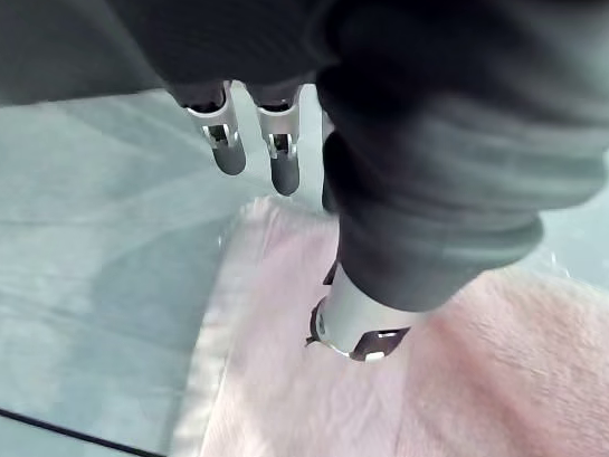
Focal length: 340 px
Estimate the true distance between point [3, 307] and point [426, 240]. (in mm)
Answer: Around 272 millimetres, point to point.
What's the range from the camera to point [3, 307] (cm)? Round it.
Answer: I'd say 23 centimetres.
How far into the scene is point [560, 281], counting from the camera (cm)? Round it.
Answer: The depth is 14 centimetres.
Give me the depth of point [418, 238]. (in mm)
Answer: Estimated at 65 millimetres.
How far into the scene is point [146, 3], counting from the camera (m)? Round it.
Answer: Maybe 0.06 metres.
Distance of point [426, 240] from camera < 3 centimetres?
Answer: no
